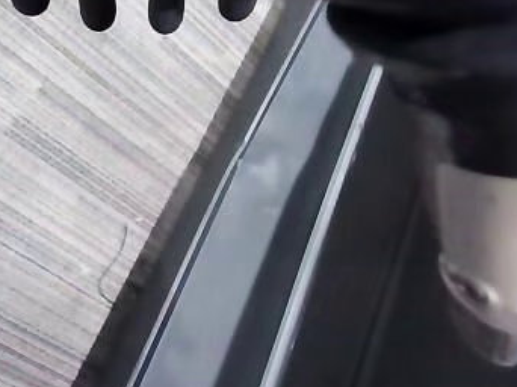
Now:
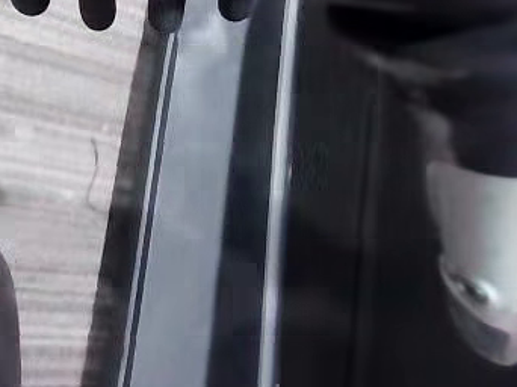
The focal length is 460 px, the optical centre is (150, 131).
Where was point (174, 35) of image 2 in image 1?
[236, 162]
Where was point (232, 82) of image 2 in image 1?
[271, 221]
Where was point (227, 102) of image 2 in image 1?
[262, 237]
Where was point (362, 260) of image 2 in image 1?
out of view
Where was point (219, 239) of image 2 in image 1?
[218, 368]
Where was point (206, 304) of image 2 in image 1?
out of view
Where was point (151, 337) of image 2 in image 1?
out of view
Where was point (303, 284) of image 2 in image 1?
out of view
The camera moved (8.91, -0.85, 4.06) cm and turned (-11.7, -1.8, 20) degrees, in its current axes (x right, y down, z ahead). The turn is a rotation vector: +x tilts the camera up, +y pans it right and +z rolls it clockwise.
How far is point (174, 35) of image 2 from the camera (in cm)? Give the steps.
Same point in image 1: (236, 162)
Lens distortion: small
With the camera's turn undone = (236, 162) rotated by (11.7, 1.8, -20) degrees = (241, 35)
Shift in x = 241 - 174 = 67 px
Pixels from centre = 241 - 150 = 91 px
Depth = (focal length * move right - pixels from centre * move ahead) / shift = (460 * 8.91 - 91 * 4.06) / 67 = (4098.6 - 369.46) / 67 = 3729.14 / 67 = 55.7 cm
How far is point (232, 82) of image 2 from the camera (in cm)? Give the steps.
Same point in image 1: (271, 221)
Lens distortion: small
With the camera's turn undone = (271, 221) rotated by (11.7, 1.8, -20) degrees = (292, 79)
Shift in x = 292 - 232 = 60 px
Pixels from centre = 292 - 150 = 142 px
Depth = (focal length * move right - pixels from centre * move ahead) / shift = (460 * 8.91 - 142 * 4.06) / 60 = (4098.6 - 576.52) / 60 = 3522.08 / 60 = 58.7 cm
